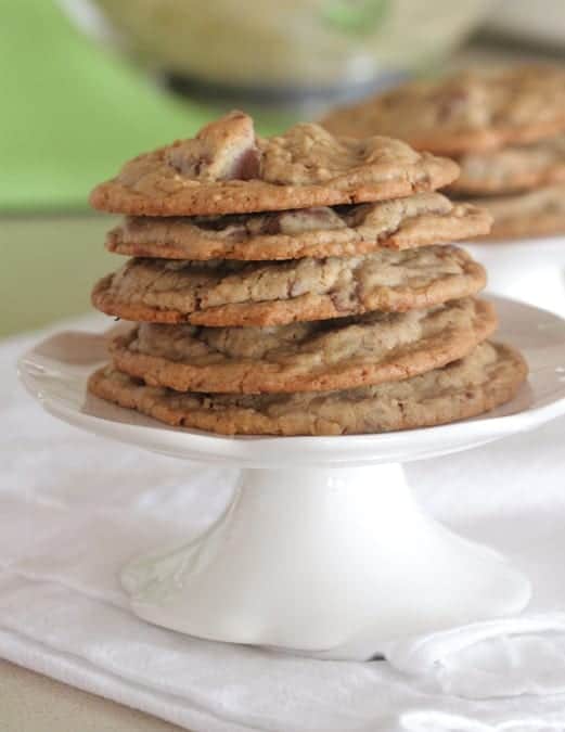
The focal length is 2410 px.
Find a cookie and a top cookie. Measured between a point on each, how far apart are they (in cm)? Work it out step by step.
Cookie: pixel (332, 407), depth ≈ 54.2 cm
Top cookie: pixel (269, 174), depth ≈ 55.5 cm
Difference across the image ≈ 5.5 cm
Depth difference = 55.5 − 54.2 = 1.3 cm
Straight-line distance = √(difference across the image² + depth difference²) = √(5.5² + 1.3²) = 5.7 cm
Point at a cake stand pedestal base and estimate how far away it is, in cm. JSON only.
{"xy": [323, 567], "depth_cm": 57.1}
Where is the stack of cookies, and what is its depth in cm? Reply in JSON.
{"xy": [297, 287], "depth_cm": 54.2}
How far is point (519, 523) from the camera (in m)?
0.634
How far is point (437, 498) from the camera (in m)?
0.653
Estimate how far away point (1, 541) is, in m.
0.628
